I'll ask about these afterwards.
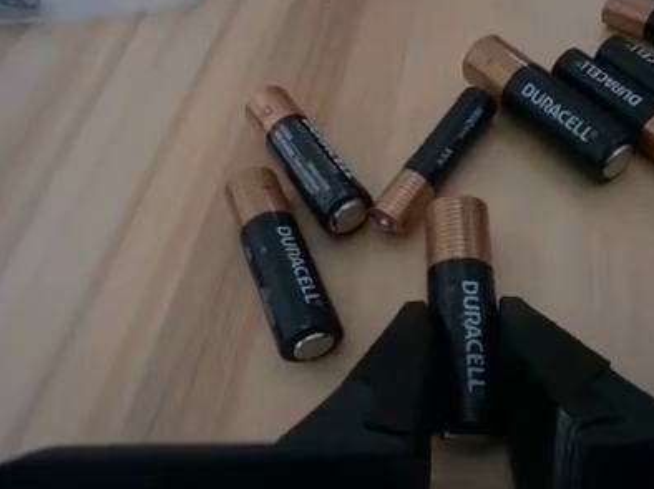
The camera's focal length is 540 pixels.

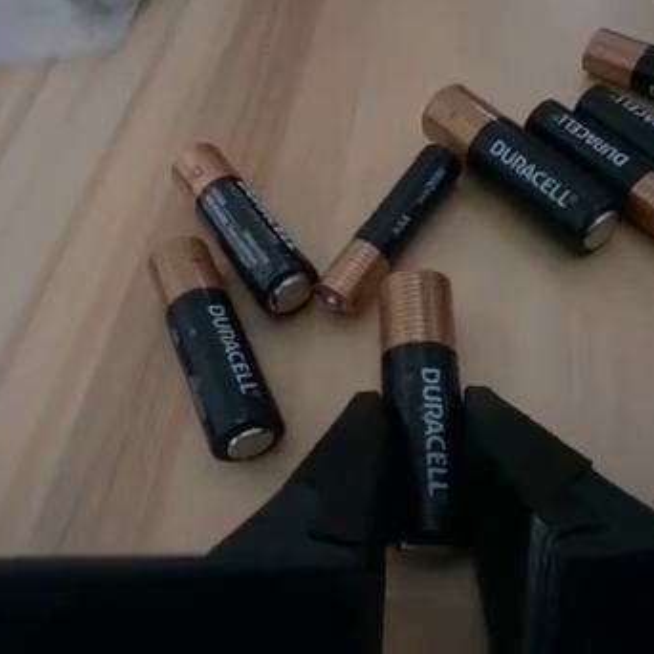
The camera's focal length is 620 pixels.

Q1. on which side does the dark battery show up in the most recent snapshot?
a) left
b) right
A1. b

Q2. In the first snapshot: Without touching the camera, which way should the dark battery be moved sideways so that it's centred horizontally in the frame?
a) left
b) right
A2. a

